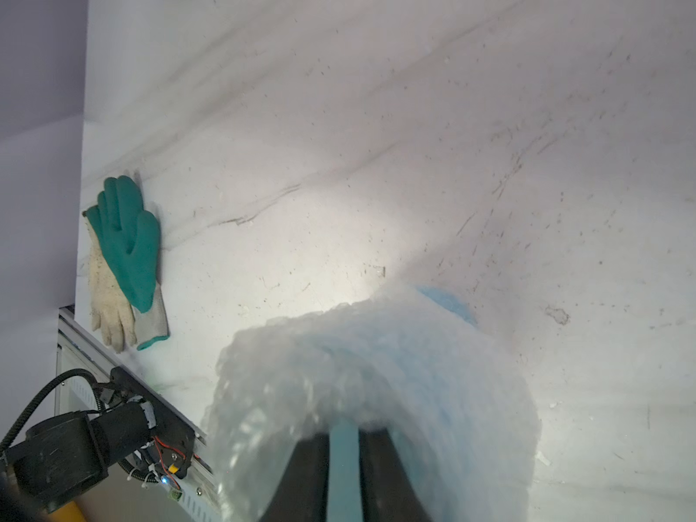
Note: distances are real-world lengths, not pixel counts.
Checking: how far is the spot at pixel (272, 121) from the spot at pixel (210, 144)? Answer: 9.7 centimeters
Checking: how far is the spot at pixel (617, 265) from the spot at pixel (674, 50)? Answer: 11.8 centimeters
Checking: how far is the spot at pixel (518, 149) from the spot at pixel (684, 31)? Answer: 9.4 centimeters
